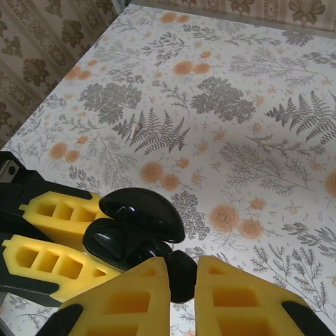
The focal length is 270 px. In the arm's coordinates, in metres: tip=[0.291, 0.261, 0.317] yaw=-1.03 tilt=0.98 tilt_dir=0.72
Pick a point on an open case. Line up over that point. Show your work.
Open case: pixel (120, 241)
Where the gripper would land: (240, 308)
Offset right in the picture ≈ -0.038 m
Offset up in the picture ≈ 0.020 m
Picture right, in the arm's axes = (cos(yaw), sin(yaw)) = (cos(-1.03), sin(-1.03)) = (0.515, -0.857)
Picture up, in the arm's axes = (-sin(yaw), cos(yaw)) = (0.857, 0.515)
Move = offset right · picture right + offset up · picture up = -0.038 · (0.515, -0.857) + 0.020 · (0.857, 0.515) = (-0.002, 0.043) m
Target = tip + move = (0.291, 0.261) + (-0.002, 0.043) = (0.289, 0.304) m
Distance to move = √((-0.002)² + 0.043²) = 0.043 m
Already lined up (within 0.02 m)? 0.043 ≥ 0.02, so no
